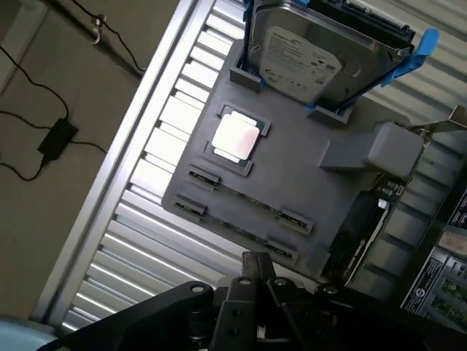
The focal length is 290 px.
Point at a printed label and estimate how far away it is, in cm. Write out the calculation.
Pixel: (295, 67)
Edges: (263, 49), (327, 84)
Apparent size = √((327 − 263)² + (84 − 49)²) = 73 px
Physical size ≈ 6.0 cm
Distance from the camera = focal length × physical size ÷ apparent size = 290 × 6.0 ÷ 73 = 23.8 cm
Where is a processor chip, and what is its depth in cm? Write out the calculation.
Pixel: (237, 133)
Edges: (226, 157), (245, 116)
Apparent size = √((245 − 226)² + (157 − 116)²) = 45 px
Physical size ≈ 4.8 cm
Distance from the camera = focal length × physical size ÷ apparent size = 290 × 4.8 ÷ 45 = 30.9 cm
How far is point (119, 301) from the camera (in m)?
0.338
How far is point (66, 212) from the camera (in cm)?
121.4
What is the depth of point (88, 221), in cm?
33.4
